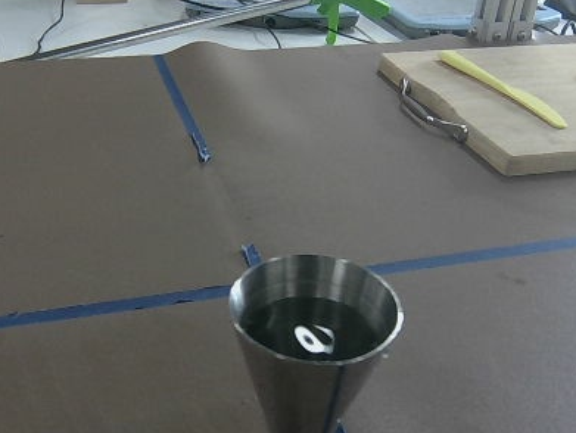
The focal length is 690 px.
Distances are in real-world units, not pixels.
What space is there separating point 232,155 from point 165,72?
186mm

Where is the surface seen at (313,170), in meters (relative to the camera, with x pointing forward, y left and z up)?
(0.510, -0.018, 0.034)

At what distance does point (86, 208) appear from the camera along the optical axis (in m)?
0.443

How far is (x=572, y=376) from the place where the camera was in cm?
34.0

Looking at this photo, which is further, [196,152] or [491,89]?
[491,89]

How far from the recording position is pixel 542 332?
368 mm

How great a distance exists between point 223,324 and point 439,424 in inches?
4.62

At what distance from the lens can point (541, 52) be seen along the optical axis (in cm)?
73.0

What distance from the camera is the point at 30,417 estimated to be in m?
0.293

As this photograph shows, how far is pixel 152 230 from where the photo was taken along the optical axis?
426mm

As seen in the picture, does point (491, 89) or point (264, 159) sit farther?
point (491, 89)

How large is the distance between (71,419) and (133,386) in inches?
1.24

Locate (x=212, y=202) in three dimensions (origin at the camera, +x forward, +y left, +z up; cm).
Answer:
(46.1, 5.1, 0.9)

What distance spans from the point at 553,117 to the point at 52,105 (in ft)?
1.374

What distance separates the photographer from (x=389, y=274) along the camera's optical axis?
1.322 ft

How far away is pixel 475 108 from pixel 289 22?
0.631m

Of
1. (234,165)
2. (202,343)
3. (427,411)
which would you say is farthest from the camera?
(234,165)

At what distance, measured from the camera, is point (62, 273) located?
383mm

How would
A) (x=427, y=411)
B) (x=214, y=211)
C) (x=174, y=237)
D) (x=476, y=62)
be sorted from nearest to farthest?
(x=427, y=411), (x=174, y=237), (x=214, y=211), (x=476, y=62)

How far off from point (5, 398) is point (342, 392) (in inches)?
7.37

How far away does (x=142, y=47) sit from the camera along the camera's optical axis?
0.917 meters

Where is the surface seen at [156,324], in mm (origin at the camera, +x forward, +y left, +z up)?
(351, 68, -56)
